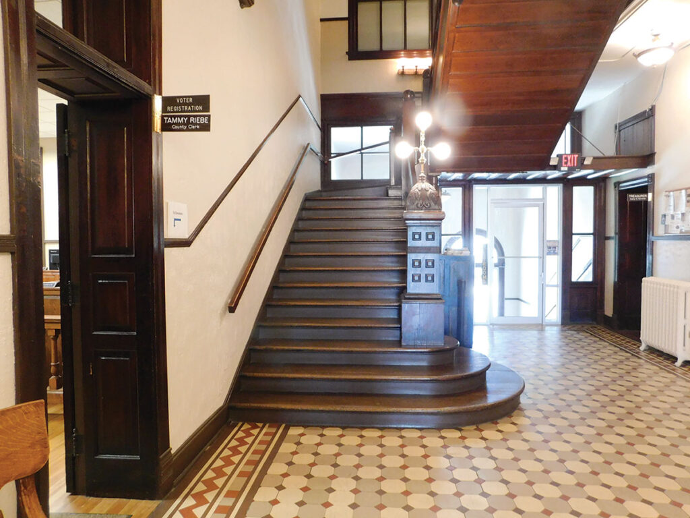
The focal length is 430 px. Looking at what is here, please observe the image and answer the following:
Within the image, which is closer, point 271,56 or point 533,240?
point 271,56

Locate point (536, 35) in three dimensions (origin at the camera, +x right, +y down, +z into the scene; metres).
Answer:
(1.97, -2.31, 4.45)

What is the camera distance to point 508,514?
7.39ft

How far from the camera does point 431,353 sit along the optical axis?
12.3 feet

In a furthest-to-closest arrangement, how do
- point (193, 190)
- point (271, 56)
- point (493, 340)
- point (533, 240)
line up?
point (533, 240)
point (493, 340)
point (271, 56)
point (193, 190)

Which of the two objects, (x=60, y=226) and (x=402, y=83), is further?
(x=402, y=83)

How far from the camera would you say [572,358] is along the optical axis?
5.27m

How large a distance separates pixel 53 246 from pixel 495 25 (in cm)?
841

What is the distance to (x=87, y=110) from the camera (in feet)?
7.67

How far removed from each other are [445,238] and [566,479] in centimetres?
537

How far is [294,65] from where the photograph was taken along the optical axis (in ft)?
18.4

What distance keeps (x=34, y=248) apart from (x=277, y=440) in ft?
7.12

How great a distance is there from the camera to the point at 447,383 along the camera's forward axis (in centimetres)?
352

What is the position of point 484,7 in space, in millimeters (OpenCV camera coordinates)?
(1354, -2449, 4195)

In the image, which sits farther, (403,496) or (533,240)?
(533,240)

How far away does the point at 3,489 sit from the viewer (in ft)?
4.62

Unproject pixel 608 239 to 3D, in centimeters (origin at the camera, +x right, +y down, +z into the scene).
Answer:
(447, -33, 732)

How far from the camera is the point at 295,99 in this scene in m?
5.61

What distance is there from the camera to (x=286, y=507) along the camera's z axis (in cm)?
233

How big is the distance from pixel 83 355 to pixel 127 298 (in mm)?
411

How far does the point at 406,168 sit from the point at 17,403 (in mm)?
4802

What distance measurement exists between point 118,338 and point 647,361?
18.6ft

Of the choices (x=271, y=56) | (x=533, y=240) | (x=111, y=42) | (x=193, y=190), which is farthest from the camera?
(x=533, y=240)
